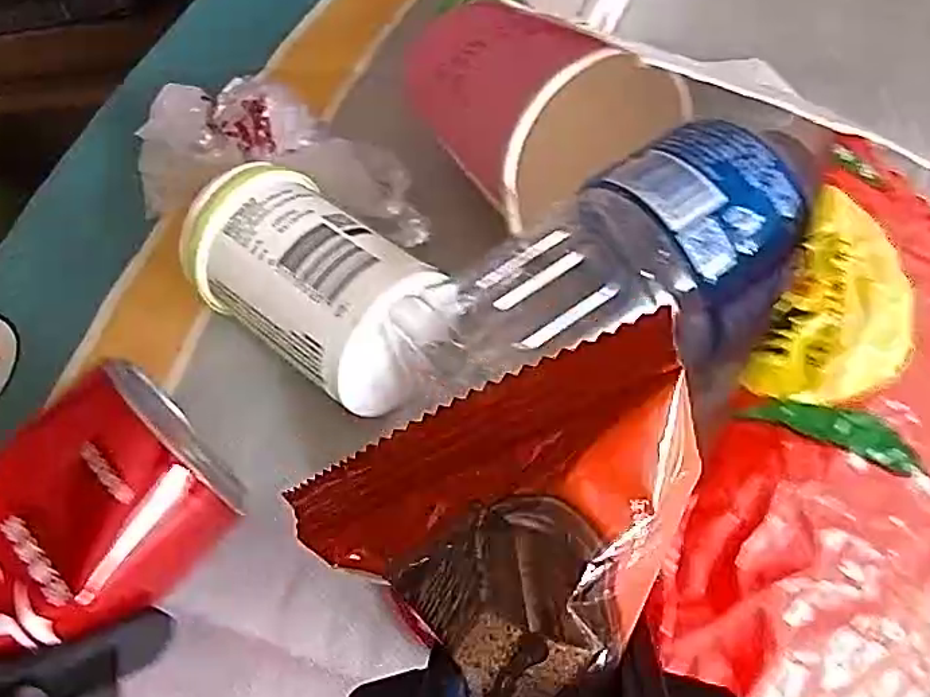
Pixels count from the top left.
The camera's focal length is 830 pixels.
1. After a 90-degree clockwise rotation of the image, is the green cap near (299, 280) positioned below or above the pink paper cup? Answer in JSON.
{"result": "above"}
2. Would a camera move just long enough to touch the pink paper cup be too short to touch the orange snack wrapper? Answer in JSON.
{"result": "no"}
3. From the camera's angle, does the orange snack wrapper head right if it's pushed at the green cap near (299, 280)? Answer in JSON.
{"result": "no"}
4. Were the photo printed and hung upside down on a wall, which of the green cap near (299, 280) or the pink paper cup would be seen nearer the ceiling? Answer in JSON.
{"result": "the green cap"}
